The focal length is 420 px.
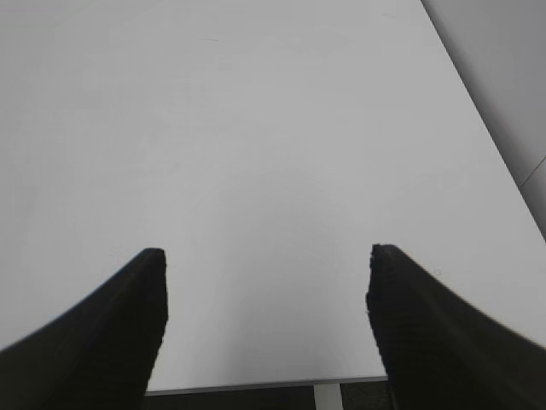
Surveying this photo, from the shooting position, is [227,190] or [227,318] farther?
[227,190]

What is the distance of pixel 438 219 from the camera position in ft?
1.371

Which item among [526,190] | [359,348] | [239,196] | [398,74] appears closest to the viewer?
[359,348]

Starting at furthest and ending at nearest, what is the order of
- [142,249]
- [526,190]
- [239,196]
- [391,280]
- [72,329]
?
1. [526,190]
2. [239,196]
3. [142,249]
4. [391,280]
5. [72,329]

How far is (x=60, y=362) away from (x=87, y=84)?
0.500 m

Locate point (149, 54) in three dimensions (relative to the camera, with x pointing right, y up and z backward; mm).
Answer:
(-162, 175, -545)

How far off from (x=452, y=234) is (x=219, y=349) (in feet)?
0.801

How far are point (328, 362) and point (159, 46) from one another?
1.444ft

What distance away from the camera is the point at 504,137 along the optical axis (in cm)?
51.8

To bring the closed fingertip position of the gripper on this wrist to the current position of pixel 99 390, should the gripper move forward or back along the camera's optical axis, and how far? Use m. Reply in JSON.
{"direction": "back", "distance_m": 0.045}

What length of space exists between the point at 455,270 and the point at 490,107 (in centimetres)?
26.5

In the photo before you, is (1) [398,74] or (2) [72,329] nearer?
(2) [72,329]

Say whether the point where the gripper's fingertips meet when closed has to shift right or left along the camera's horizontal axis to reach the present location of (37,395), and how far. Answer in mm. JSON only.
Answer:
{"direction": "left", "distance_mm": 32}

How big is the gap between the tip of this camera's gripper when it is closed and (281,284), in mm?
253

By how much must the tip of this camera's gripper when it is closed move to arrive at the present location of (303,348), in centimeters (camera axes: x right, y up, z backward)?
(2.4, -10.2, -21.5)

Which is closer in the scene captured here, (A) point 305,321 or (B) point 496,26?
(A) point 305,321

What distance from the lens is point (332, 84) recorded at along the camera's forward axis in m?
0.531

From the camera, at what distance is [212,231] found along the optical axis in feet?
1.294

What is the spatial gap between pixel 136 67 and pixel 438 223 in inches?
15.76

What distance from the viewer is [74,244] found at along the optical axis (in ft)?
1.238

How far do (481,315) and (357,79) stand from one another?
49.1cm

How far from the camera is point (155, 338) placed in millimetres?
109

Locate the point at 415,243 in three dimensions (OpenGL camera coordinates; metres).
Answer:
(0.134, -0.051, -0.401)

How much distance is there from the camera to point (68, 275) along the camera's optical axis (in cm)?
36.0

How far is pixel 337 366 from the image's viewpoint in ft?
1.082

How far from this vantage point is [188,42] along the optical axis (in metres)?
0.565

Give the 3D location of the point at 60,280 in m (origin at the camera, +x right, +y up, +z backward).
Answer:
(-0.181, -0.077, -0.357)
